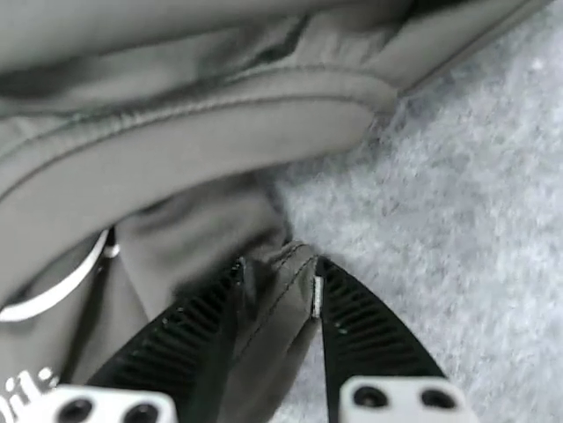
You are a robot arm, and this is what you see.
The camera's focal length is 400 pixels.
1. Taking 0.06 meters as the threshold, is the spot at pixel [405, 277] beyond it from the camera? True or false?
True
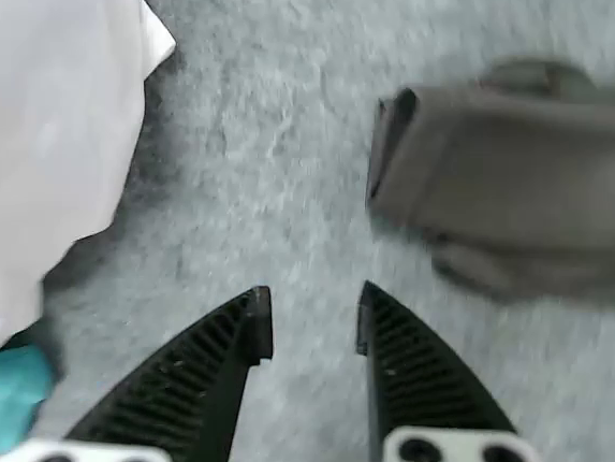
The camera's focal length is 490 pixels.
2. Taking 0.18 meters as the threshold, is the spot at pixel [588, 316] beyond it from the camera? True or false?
True
